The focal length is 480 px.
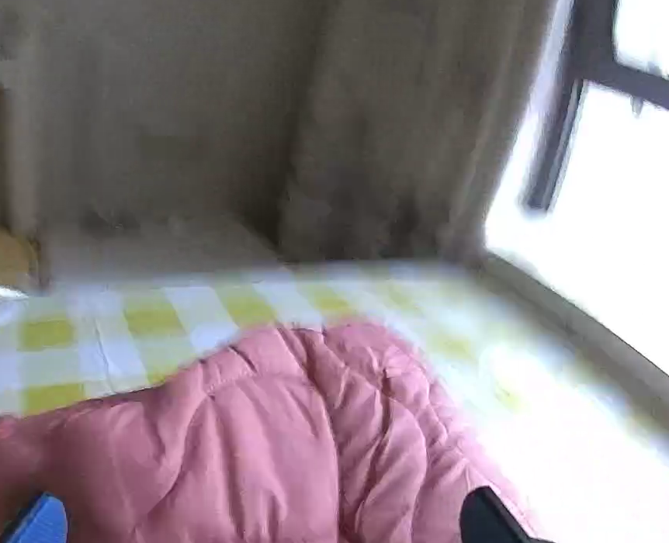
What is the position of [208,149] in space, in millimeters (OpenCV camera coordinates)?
(-353, -365, 1341)

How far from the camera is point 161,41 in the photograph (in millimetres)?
1126

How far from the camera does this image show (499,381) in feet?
1.844

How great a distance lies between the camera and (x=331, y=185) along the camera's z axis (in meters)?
1.210

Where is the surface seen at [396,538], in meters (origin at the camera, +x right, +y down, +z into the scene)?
(0.032, 0.121, 0.196)

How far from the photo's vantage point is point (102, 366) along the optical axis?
1.338ft

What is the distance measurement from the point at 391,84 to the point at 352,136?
165mm

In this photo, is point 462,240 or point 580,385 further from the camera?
point 462,240

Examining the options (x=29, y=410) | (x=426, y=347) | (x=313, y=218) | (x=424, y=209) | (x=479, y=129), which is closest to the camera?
(x=29, y=410)

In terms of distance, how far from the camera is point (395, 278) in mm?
784

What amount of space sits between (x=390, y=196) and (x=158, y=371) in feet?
2.631

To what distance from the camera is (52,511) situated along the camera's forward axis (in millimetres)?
87

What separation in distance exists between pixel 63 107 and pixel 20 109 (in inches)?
4.49

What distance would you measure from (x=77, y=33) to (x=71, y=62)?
79 mm

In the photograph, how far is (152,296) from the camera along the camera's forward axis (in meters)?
0.545

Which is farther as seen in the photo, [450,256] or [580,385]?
[450,256]

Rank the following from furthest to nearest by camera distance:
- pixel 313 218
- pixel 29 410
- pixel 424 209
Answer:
pixel 313 218
pixel 424 209
pixel 29 410

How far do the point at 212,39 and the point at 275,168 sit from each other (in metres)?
0.459

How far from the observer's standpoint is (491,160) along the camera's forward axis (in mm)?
849

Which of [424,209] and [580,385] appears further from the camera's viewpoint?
[424,209]

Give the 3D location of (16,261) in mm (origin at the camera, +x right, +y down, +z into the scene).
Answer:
(-718, -54, 932)

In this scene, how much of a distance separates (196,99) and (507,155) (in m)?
0.848

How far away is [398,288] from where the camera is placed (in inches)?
29.49
